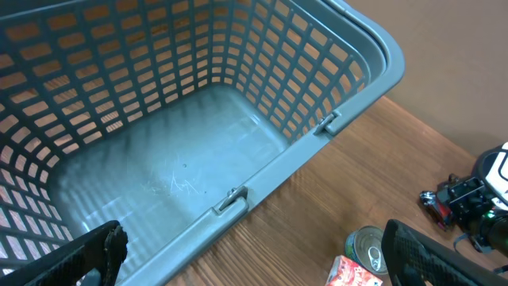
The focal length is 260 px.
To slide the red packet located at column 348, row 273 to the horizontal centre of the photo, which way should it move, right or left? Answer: left
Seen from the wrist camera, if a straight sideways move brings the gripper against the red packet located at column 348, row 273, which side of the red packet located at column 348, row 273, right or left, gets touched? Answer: left
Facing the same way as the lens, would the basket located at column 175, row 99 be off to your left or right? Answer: left
